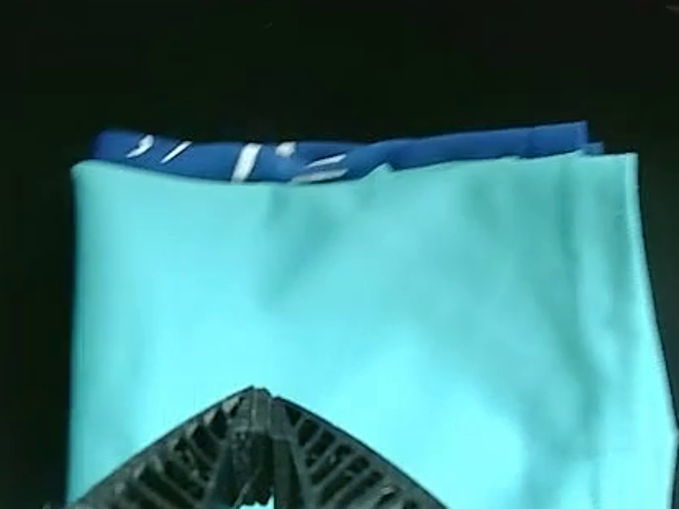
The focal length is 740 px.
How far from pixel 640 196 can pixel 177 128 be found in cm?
20.6

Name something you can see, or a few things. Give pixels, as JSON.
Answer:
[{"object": "top shirt", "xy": [364, 355]}, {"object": "shirt beneath", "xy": [315, 156]}]

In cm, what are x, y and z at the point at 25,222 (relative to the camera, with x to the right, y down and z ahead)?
(-12.2, -1.3, 28.3)

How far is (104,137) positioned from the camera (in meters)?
0.291

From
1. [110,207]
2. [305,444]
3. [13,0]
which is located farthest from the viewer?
[13,0]

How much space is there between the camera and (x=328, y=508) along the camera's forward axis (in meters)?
0.099

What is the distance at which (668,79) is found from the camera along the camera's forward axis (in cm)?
36.5

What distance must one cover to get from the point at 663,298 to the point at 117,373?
0.789 ft

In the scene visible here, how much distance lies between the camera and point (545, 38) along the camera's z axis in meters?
0.356

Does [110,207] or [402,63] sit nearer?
[110,207]

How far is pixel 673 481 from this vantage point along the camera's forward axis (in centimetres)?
31.8

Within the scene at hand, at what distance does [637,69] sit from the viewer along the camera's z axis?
0.363m

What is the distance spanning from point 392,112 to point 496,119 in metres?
0.047

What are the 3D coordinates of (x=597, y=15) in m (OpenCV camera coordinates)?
(0.120, -0.111, 0.365)

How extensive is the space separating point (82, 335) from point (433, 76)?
196mm

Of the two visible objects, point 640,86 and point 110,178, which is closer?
point 110,178

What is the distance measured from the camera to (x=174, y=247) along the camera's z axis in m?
0.237

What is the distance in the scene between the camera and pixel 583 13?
364mm
